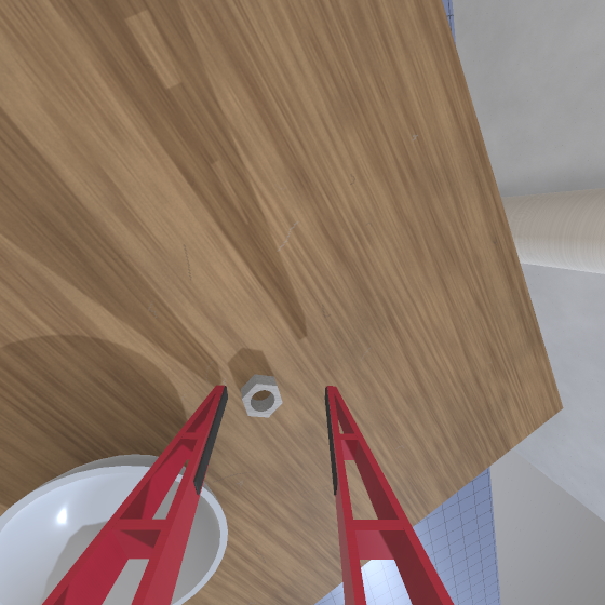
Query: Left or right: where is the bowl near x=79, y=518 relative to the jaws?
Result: Left.
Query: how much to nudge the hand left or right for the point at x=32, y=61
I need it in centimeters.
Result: Left: 7 cm.
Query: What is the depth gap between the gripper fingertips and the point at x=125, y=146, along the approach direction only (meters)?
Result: 0.02 m.
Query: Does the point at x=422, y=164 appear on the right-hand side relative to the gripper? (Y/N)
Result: Y.
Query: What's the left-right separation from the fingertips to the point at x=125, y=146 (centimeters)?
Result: Left: 5 cm.
